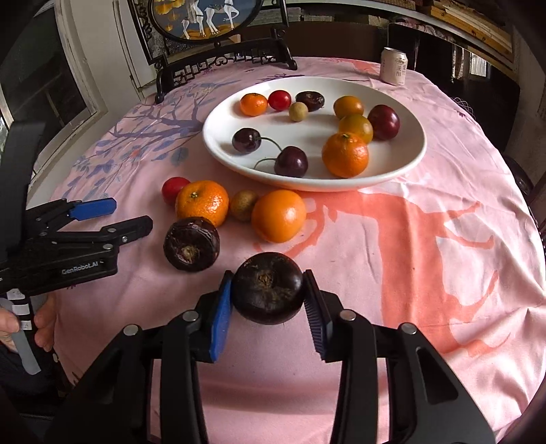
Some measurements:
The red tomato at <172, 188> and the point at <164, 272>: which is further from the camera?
The red tomato at <172, 188> sits farther back.
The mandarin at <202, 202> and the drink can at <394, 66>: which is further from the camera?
The drink can sits farther back.
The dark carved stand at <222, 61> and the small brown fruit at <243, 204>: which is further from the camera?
The dark carved stand sits farther back.
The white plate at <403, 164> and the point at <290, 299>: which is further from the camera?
The white plate at <403, 164> sits farther back.
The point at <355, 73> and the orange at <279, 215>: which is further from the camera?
The point at <355, 73> sits farther back.
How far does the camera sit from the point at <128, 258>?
0.163 m from the camera.
